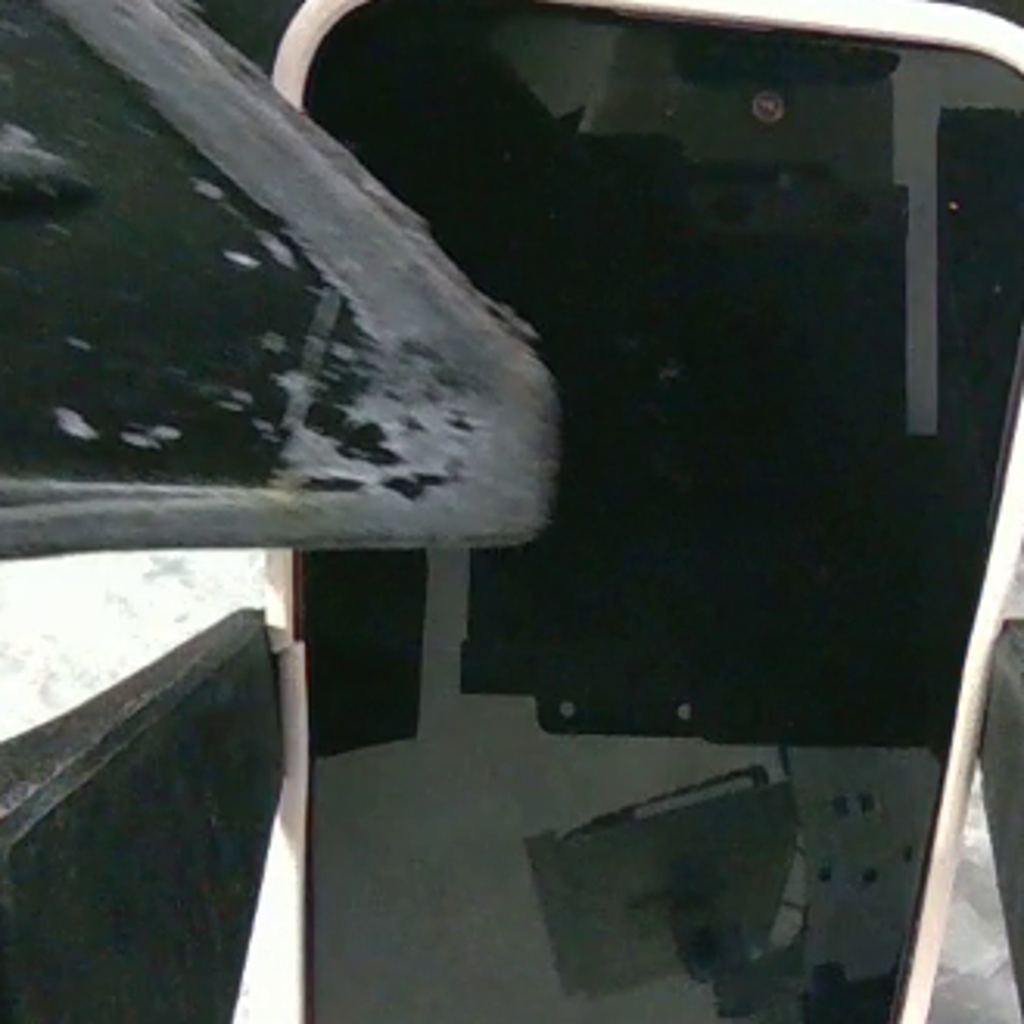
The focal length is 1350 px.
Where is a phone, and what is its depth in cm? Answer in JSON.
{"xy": [639, 711], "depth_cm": 13.9}
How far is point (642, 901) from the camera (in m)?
0.148
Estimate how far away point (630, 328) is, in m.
0.125
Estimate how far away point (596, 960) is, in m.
0.152
